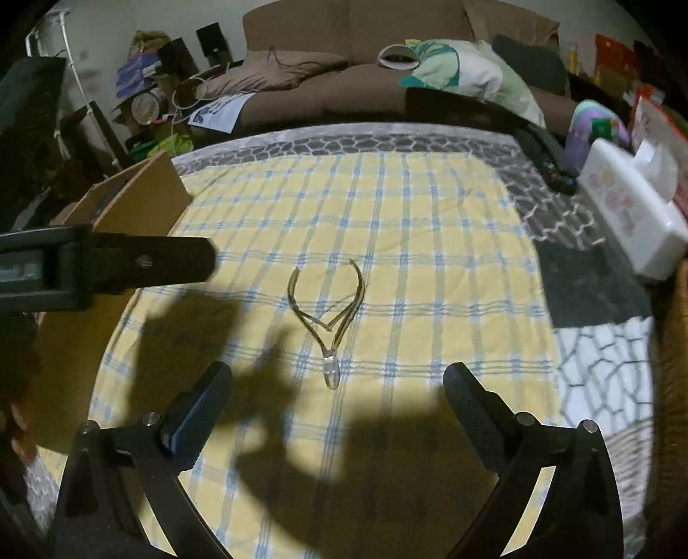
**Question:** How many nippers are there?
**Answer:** There is one pair of nippers.

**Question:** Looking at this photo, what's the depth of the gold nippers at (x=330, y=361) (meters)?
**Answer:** About 0.166 m.

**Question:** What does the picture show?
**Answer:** A gripper's dark jaws reach over a table with a yellow checked cloth and a pair of metal nippers on it, with a brown sofa behind.

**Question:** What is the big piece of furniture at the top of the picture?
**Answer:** It is a brown sofa.

